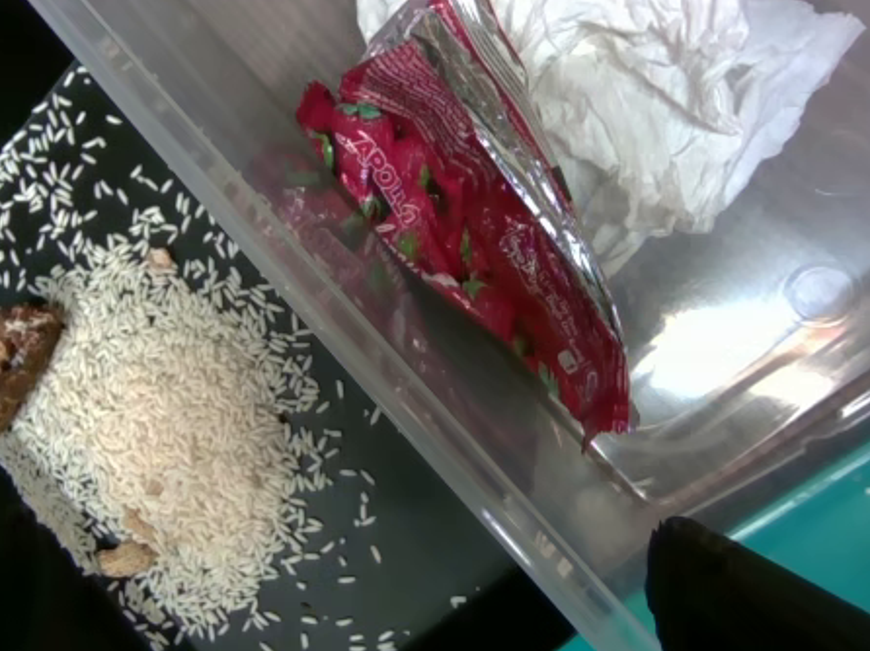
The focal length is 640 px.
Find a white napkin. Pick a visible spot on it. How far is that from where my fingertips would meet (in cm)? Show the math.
Where the fingertips would meet: at (342, 543), depth: about 9.5 cm
White napkin: at (679, 65), depth: about 16.3 cm
Forward = object depth - fingertip depth = 16.3 - 9.5 = 6.8 cm
Right of the fingertips: about 8.7 cm
Down from the fingertips: about -10.0 cm
Total distance = sqrt(forward^2 + right^2 + down^2) = sqrt(6.8^2 + 8.7^2 + (-10.0)^2) = 14.9 cm
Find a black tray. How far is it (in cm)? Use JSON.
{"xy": [2, 61], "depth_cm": 22.6}
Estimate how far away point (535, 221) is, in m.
0.160
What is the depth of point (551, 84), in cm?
17.2
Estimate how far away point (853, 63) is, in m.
0.179
